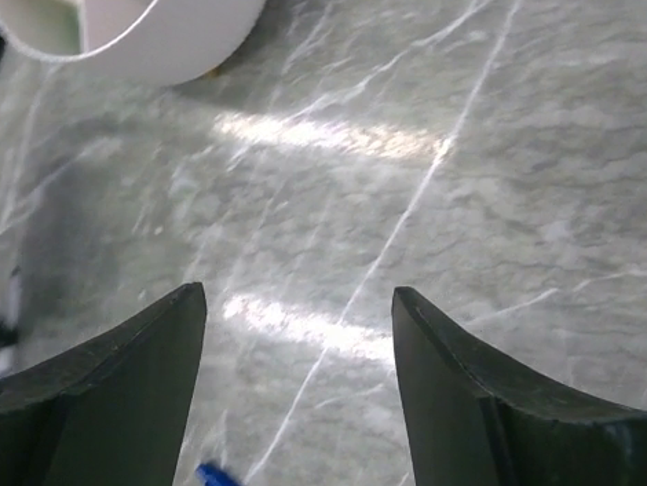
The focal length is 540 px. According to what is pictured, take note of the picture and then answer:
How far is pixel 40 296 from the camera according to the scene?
16.25 inches

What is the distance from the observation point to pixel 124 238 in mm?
376

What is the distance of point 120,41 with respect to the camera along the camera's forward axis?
0.249m

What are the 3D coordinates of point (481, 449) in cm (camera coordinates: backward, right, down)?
(-7.1, 2.0, 2.7)

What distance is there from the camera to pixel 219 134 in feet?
1.117

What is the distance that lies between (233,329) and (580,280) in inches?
7.96

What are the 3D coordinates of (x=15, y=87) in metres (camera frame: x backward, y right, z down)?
(-0.411, -0.240, -0.121)

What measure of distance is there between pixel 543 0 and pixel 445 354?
0.768 ft

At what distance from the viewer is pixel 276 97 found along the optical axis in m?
0.323

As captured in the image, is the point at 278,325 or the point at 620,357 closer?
the point at 620,357

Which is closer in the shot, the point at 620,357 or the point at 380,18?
the point at 620,357

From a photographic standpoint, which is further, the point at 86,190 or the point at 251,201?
the point at 86,190

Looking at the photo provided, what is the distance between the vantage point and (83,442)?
75 millimetres

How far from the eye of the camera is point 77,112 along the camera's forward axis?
387mm

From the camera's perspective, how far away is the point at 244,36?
301 mm

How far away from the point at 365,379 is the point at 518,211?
125 millimetres

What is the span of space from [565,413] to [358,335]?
0.814ft

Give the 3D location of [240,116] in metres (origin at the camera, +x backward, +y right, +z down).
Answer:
(-0.334, -0.052, -0.079)

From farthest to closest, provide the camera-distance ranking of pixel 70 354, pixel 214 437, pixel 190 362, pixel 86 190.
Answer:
1. pixel 86 190
2. pixel 214 437
3. pixel 190 362
4. pixel 70 354

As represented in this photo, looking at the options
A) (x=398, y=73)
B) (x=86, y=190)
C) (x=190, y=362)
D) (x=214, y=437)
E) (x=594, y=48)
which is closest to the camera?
(x=190, y=362)

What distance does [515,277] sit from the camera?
0.905 ft

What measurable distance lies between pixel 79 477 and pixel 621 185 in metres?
0.258

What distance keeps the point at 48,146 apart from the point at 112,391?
0.373 m
